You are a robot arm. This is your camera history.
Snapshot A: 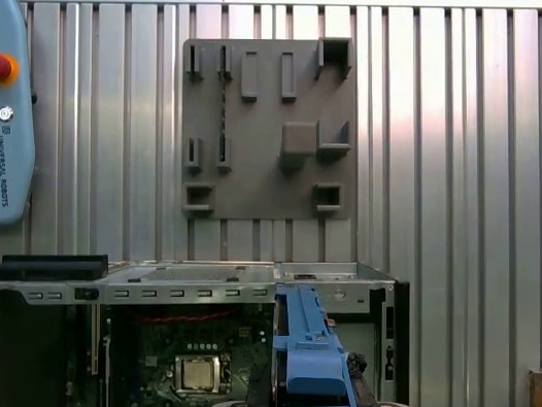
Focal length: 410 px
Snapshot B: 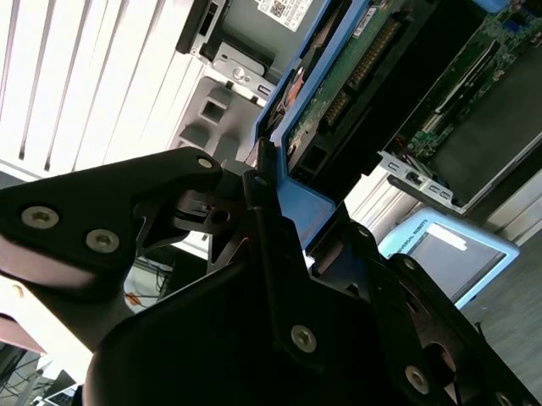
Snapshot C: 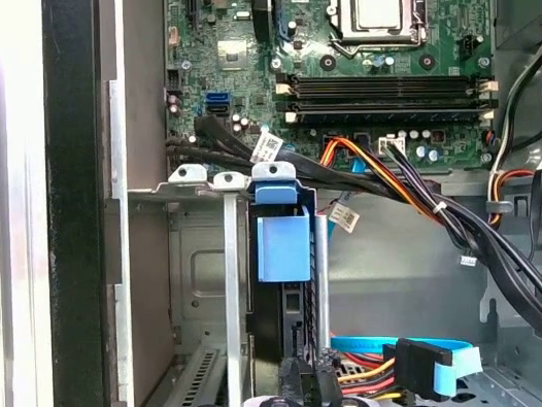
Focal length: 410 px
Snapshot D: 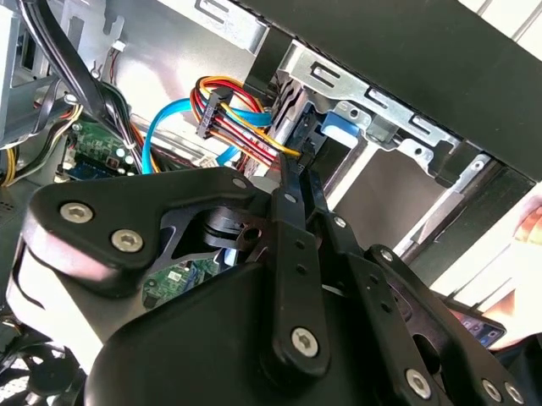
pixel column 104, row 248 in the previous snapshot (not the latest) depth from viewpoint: 0.150 meters
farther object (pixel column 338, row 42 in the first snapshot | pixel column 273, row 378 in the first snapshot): pixel column 338, row 42 in the first snapshot
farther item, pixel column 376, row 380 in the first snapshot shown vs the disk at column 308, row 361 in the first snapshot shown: pixel column 376, row 380 in the first snapshot shown
